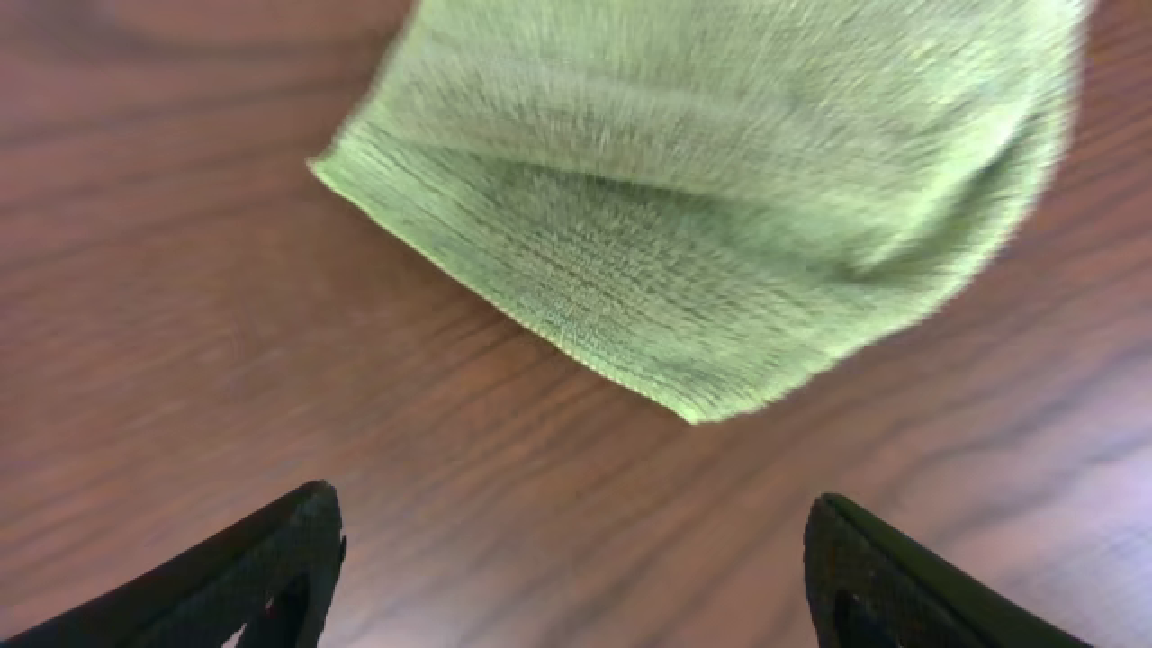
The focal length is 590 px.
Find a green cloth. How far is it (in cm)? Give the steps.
Position in the image: (717, 179)
Edges: (366, 211), (1026, 211)
Size in the image = 1026 - 366 = 660 px
True size ≈ 19.8 cm
Depth = focal length · true size / size in the image = 590 · 19.8 / 660 = 17.7 cm
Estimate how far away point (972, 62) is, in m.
0.169
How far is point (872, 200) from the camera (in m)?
0.169
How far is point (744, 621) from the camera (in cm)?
17.6
